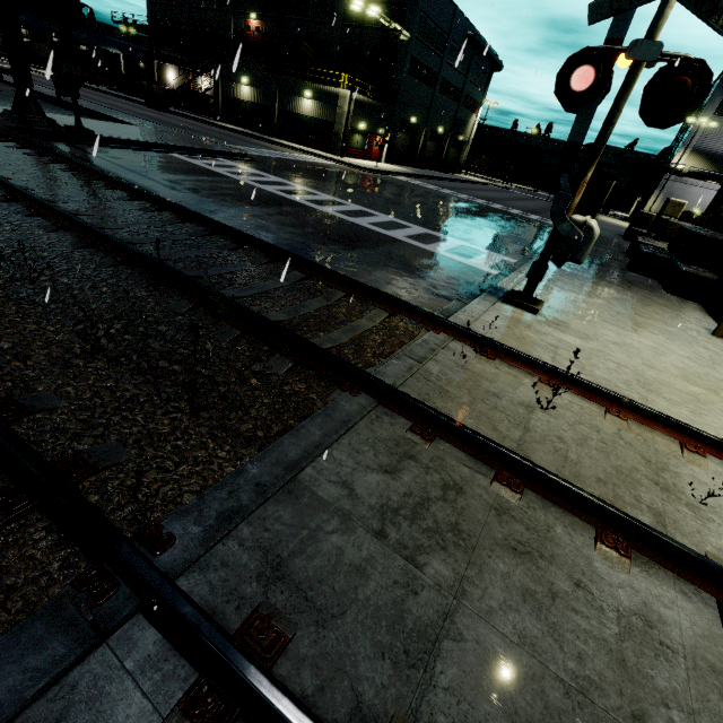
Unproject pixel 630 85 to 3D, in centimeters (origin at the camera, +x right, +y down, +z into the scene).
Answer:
(390, -400, 523)

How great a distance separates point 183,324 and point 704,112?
53.6 metres

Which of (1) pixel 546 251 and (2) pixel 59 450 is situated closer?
(2) pixel 59 450

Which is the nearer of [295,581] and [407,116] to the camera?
[295,581]

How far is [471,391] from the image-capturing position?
4.05 meters

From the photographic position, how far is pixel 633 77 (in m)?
5.19

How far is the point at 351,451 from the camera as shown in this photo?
9.54 ft

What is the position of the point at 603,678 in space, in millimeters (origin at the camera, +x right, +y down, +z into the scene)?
(1292, 1689, 1927)

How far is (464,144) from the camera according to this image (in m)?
54.1

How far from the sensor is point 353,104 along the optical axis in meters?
31.0

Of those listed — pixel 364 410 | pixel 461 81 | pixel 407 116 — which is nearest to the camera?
pixel 364 410

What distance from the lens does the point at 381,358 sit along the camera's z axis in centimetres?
437

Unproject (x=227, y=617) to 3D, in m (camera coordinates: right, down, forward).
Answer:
(-0.67, 1.27, 1.80)

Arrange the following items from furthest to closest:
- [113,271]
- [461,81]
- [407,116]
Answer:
[461,81], [407,116], [113,271]

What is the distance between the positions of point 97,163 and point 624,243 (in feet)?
84.5

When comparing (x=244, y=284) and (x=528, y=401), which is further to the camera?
(x=244, y=284)

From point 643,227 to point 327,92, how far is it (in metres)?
26.8

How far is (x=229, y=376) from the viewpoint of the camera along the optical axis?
351cm

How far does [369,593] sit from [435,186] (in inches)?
1293

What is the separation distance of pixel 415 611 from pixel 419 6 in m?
45.1

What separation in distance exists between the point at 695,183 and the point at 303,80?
40984mm

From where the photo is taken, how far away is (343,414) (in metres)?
3.23

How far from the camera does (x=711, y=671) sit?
207cm
